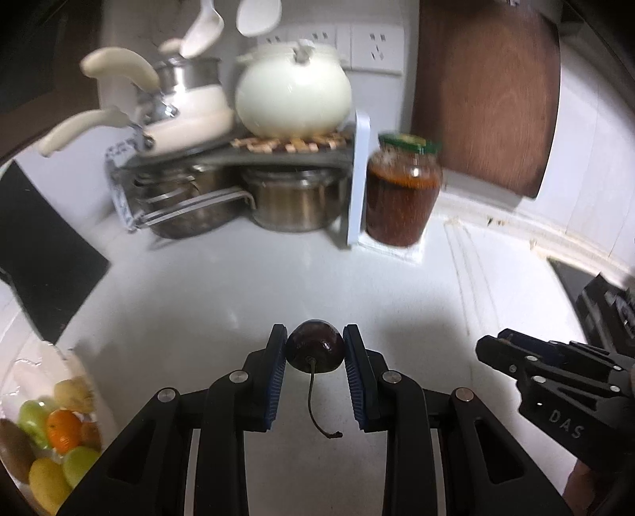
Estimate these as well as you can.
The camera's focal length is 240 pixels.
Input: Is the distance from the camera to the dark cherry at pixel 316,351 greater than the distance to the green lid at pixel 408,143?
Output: No
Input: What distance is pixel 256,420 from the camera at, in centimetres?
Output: 6.1 cm
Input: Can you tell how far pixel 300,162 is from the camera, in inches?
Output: 9.6 in
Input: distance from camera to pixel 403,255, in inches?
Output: 12.2 in
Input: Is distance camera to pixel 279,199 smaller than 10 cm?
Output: No
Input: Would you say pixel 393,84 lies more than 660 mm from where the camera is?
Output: No
